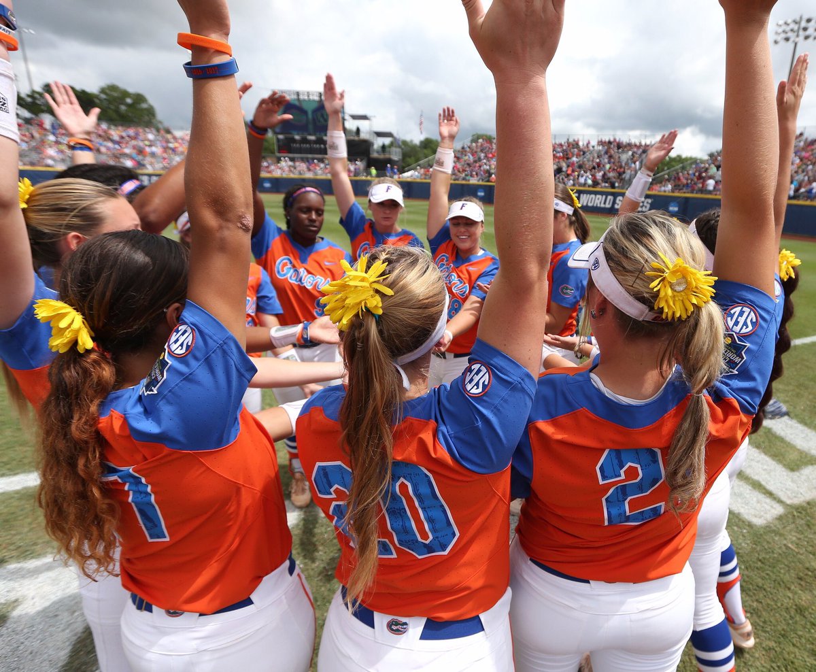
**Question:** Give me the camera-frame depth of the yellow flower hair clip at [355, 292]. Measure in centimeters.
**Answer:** 71.0 cm

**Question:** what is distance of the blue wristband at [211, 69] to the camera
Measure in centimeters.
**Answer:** 69.0 cm

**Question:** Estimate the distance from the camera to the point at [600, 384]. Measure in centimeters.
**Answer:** 80.0 cm

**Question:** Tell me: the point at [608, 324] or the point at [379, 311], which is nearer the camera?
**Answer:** the point at [379, 311]

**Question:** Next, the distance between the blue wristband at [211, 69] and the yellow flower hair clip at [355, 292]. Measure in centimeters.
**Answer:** 33.3 cm

